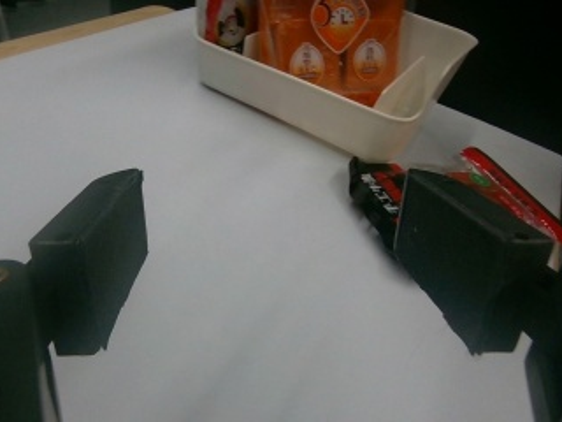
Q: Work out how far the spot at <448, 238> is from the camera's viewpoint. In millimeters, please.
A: 92 mm
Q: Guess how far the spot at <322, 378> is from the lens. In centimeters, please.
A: 20.0 cm
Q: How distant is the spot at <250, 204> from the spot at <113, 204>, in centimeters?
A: 20.0 cm
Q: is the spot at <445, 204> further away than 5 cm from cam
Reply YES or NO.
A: YES
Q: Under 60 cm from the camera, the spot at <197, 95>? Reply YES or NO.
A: YES
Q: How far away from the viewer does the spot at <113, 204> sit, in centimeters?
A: 8.2 cm
